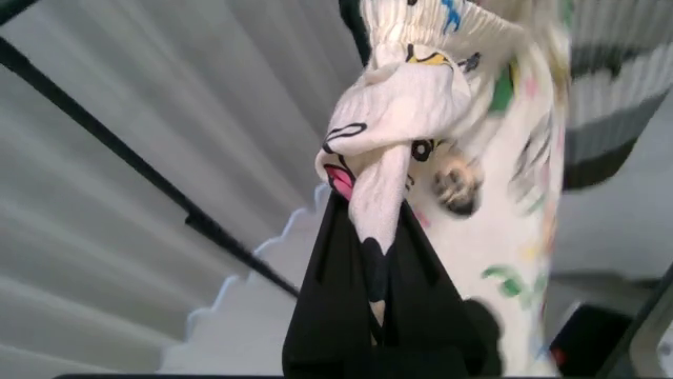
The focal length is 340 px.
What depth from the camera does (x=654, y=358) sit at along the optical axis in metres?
0.300

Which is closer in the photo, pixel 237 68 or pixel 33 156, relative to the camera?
pixel 33 156

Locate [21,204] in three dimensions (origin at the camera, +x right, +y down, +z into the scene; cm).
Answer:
(-89.3, 3.5, 95.7)

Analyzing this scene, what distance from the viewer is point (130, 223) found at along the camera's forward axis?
1167mm

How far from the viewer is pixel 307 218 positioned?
5.145 ft

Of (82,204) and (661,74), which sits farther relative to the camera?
(82,204)

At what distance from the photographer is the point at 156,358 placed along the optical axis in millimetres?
1407

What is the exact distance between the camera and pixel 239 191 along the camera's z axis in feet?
4.525

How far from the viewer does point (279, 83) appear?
126.7 cm

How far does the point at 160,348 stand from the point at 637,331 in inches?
62.56

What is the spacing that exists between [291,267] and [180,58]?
881 millimetres

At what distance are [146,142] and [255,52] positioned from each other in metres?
0.469

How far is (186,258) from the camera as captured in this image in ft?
4.472

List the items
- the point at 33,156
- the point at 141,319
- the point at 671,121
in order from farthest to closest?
1. the point at 141,319
2. the point at 671,121
3. the point at 33,156

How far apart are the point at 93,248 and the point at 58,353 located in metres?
0.387

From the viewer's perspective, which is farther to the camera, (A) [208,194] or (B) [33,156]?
(A) [208,194]

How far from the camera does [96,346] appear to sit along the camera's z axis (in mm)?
1236

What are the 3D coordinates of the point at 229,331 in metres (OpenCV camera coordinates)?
(-0.427, 0.561, 1.375)

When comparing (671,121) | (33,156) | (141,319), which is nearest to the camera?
(33,156)

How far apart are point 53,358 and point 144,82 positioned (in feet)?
3.217

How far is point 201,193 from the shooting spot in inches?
50.85

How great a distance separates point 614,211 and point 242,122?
4.061ft

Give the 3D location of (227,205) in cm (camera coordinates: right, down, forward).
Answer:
(-43.5, 5.5, 138.3)
